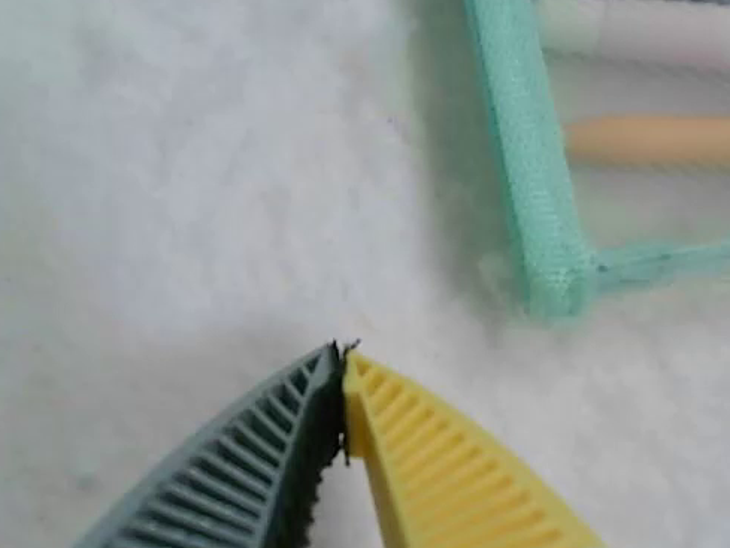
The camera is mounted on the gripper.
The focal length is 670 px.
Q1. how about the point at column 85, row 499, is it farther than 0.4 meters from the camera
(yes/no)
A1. no

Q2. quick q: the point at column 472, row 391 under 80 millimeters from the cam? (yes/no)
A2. no

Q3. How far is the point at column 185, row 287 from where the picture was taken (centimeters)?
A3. 17.9 centimeters

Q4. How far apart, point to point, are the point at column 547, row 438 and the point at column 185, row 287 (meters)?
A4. 0.100 meters

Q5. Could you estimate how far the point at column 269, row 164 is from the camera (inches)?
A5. 7.3 inches

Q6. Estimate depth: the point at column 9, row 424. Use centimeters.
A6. 17.7 centimeters

